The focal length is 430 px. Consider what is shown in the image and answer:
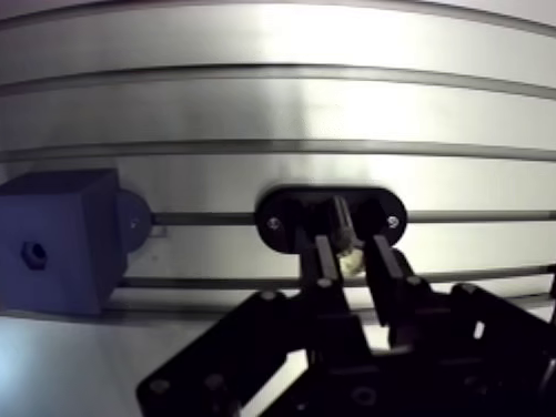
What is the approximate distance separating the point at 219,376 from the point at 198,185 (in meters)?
0.199

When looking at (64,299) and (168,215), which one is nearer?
(64,299)

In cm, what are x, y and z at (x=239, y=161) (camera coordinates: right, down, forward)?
(-2.6, -3.1, 28.1)

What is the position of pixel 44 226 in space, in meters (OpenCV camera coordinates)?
(-0.132, 0.010, 0.216)

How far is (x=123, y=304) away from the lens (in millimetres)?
310

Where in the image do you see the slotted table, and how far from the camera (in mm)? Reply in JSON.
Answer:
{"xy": [250, 110], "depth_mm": 272}

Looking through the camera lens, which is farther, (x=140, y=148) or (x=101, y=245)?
(x=140, y=148)

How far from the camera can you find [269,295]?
0.425 feet

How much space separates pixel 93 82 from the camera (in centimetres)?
26.6

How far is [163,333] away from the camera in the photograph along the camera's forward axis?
1.000 feet

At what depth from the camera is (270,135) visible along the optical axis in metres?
0.277

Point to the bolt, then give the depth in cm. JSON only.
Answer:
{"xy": [343, 227], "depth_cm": 18.8}

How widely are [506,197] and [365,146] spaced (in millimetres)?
122

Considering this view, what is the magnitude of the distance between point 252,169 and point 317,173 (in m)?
0.044

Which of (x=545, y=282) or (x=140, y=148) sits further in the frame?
(x=545, y=282)

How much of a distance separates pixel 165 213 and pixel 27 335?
167 mm

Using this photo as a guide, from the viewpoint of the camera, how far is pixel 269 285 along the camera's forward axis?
311mm

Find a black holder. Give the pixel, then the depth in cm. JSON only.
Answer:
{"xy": [279, 209], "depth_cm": 27.9}

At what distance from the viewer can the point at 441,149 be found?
11.43 inches

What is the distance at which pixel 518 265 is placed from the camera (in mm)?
314
